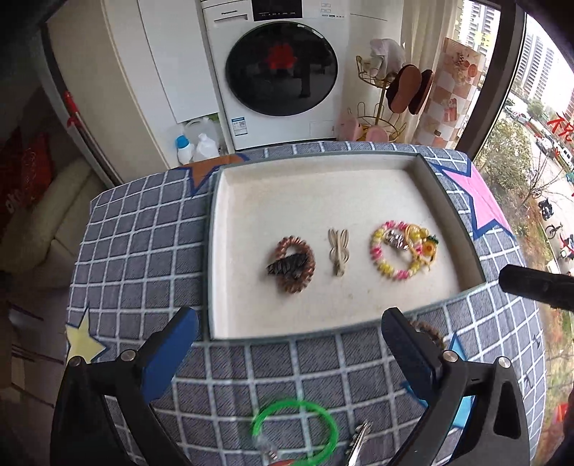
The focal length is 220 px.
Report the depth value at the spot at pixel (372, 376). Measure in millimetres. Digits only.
174
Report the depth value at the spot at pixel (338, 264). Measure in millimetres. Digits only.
223
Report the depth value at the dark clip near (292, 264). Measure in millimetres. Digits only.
209
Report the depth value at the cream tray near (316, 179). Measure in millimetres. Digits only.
289
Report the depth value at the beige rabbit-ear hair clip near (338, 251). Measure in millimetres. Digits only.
233
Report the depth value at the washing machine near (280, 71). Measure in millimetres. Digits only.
746
